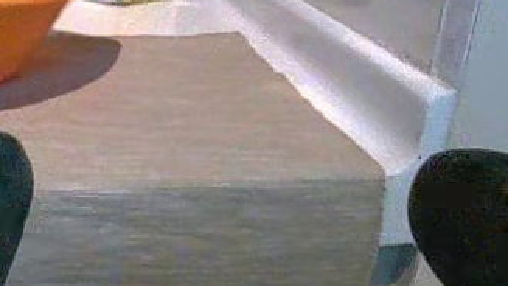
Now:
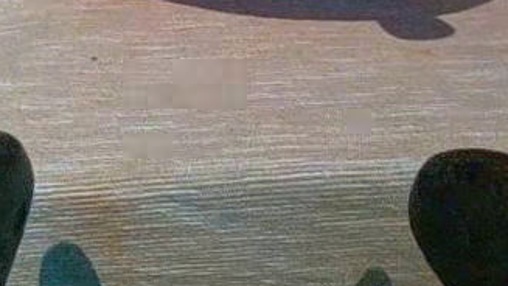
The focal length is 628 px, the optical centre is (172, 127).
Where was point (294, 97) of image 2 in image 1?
out of view
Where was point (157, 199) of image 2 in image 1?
out of view
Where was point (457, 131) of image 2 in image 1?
out of view
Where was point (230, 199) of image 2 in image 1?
out of view
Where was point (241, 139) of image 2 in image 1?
out of view
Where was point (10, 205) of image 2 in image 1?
on the gripper
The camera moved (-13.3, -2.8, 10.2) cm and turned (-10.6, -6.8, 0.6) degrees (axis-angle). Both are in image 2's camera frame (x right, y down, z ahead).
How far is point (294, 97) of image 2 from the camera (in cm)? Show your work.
In image 1: out of view, so can't triangulate
Estimated depth ≈ 17.2 cm
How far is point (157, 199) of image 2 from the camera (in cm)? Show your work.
In image 1: out of view, so can't triangulate
Estimated depth ≈ 14.3 cm
